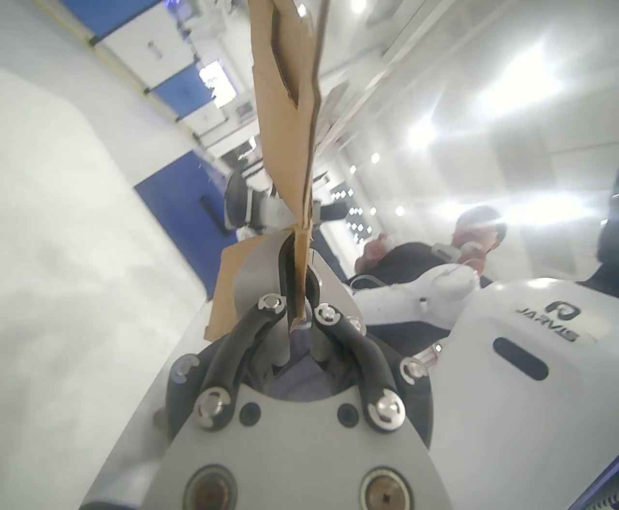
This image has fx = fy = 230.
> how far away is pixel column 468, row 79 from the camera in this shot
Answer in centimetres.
348
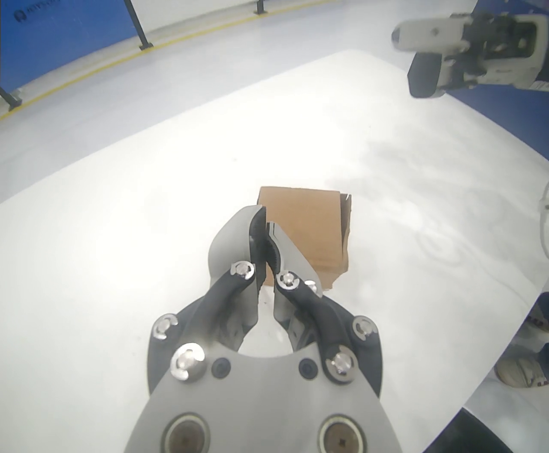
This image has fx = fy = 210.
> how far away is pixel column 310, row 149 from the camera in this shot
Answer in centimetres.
36
